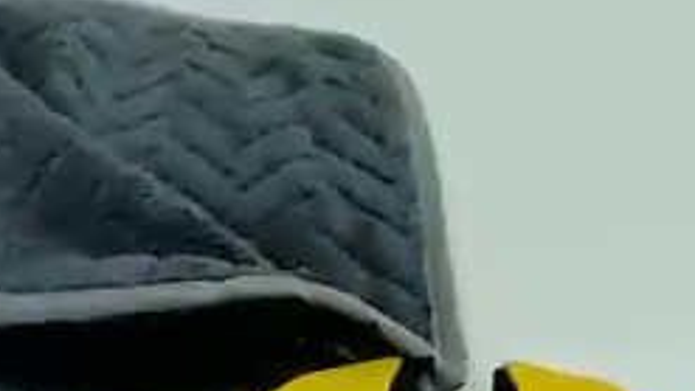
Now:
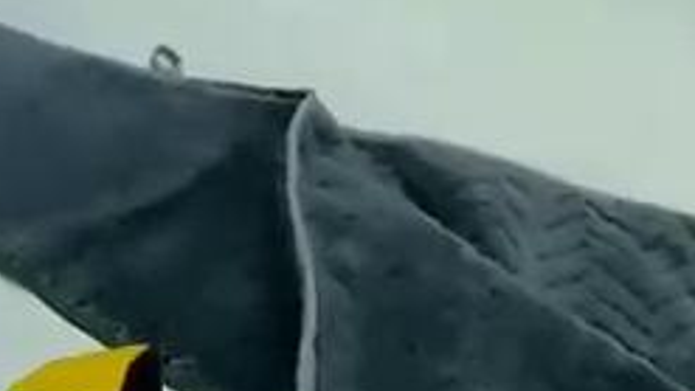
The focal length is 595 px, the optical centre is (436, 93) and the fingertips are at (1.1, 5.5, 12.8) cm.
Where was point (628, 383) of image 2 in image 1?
[166, 231]
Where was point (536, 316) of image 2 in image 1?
[55, 146]
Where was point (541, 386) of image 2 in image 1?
[39, 223]
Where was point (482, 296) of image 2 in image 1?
out of view
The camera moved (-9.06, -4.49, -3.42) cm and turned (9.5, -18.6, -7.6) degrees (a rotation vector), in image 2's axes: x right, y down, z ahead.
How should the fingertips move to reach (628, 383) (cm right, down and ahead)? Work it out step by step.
Same point in image 1: (166, 231)
Lens distortion: too large to triangulate
Depth by eye: about 17.0 cm
Right of the camera: about 6.3 cm
Down from the camera: about 9.5 cm
From the fingertips = (right, down, depth) - fingertips = (6.3, 9.5, 17.0) - (1.1, 5.5, 12.8) = (5.2, 4.0, 4.2) cm
Would closing now pinch that exact spot? no
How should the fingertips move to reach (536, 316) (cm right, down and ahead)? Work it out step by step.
Same point in image 1: (55, 146)
Lens distortion: too large to triangulate
Depth by eye: about 18.9 cm
Right of the camera: about 3.4 cm
Down from the camera: about 7.5 cm
From the fingertips = (right, down, depth) - fingertips = (3.4, 7.5, 18.9) - (1.1, 5.5, 12.8) = (2.3, 2.0, 6.1) cm
Would closing now pinch that exact spot? no
